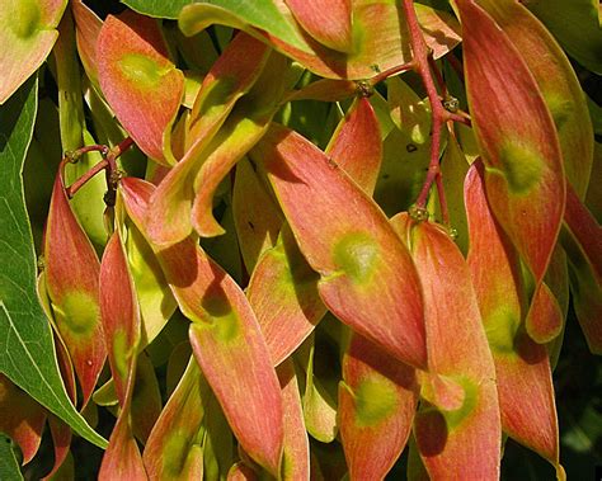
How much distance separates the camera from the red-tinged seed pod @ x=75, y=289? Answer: Approximately 11.0 in.
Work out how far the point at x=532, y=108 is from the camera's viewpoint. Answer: Approximately 10.0 in.
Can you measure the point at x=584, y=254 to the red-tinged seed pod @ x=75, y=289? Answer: Approximately 3.2 in.
